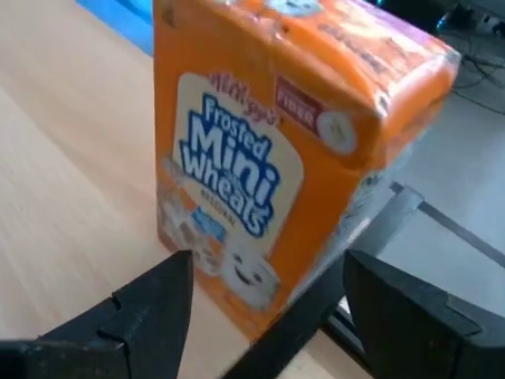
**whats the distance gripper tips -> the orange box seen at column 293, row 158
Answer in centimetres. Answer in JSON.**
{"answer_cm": 3.3}

